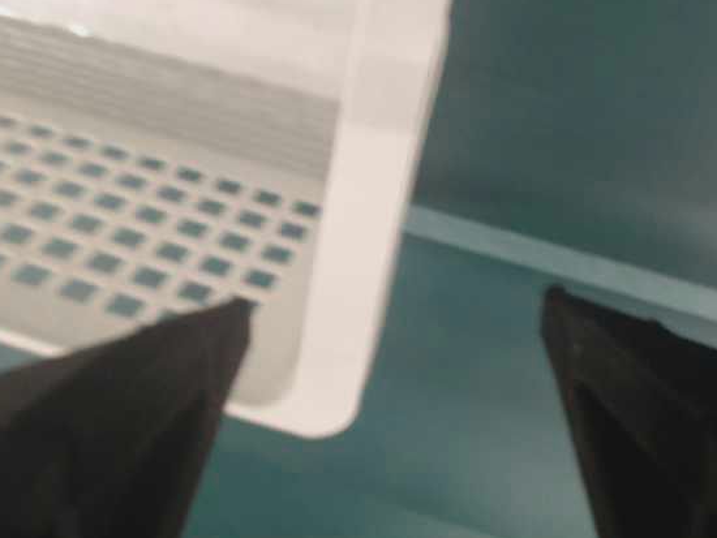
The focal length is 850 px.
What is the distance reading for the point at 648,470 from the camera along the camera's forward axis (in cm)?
13.0

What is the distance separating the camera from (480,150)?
0.308 m

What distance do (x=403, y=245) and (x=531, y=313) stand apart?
0.057 metres

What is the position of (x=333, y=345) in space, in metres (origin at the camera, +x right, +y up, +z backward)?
(-0.006, -0.019, -0.212)

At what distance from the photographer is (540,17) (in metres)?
0.281

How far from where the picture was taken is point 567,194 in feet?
1.008

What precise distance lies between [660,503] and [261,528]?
13.22 inches

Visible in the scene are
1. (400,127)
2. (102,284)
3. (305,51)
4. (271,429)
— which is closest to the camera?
(400,127)

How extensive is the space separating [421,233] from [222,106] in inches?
3.57

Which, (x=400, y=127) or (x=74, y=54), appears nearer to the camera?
(x=400, y=127)

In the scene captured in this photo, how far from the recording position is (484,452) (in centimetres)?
37.3

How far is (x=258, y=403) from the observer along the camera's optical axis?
229 millimetres

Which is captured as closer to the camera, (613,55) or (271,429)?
(613,55)

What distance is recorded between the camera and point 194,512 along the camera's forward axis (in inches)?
17.33

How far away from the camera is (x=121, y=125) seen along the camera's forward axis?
0.338 m

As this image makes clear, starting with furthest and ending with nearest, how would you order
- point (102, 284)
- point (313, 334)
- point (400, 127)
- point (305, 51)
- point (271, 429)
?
1. point (271, 429)
2. point (305, 51)
3. point (102, 284)
4. point (313, 334)
5. point (400, 127)

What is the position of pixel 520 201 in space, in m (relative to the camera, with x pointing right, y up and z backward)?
(0.060, 0.025, -0.314)

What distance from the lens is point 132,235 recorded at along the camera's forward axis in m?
0.295

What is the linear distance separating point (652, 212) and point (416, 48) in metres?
0.163

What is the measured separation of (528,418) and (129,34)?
0.222 meters

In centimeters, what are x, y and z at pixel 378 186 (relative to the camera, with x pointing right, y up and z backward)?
(0.4, 1.8, -18.7)

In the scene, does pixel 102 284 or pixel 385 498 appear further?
pixel 385 498

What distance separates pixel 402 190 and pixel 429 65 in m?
0.028
